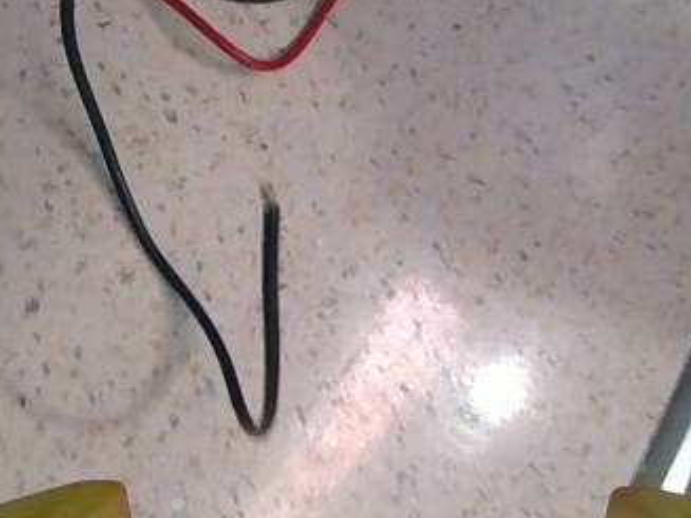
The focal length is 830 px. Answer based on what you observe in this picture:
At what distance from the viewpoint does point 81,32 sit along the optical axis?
217 millimetres

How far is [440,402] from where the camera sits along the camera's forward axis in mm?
252

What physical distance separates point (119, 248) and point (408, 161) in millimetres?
94

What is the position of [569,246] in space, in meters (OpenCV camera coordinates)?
(0.077, -0.004, 0.281)

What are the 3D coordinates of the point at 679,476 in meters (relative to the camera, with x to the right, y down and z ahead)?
(0.118, 0.077, 0.290)

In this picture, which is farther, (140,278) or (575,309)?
(575,309)

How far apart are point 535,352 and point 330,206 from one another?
0.09 meters

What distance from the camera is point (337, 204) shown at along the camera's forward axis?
0.802 feet

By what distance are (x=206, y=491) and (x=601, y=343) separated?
144 mm

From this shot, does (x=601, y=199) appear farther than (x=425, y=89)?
Yes

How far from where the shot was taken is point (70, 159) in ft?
0.70

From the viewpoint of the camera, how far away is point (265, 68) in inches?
9.32

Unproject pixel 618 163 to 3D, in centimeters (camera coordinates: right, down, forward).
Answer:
(9.9, -3.5, 29.7)

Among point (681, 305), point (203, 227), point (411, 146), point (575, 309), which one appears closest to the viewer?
point (203, 227)

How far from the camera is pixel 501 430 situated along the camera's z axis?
0.853 ft

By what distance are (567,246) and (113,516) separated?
0.22 metres

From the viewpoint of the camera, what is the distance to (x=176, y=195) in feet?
0.73

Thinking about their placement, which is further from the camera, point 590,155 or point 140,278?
point 590,155

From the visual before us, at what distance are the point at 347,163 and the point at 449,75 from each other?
5.1 cm

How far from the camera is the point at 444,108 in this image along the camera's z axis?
266 millimetres

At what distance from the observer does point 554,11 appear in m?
0.29

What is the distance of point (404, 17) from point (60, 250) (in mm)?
131

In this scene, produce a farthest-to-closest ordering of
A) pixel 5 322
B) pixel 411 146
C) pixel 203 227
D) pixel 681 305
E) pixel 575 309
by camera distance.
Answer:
pixel 681 305 → pixel 575 309 → pixel 411 146 → pixel 203 227 → pixel 5 322
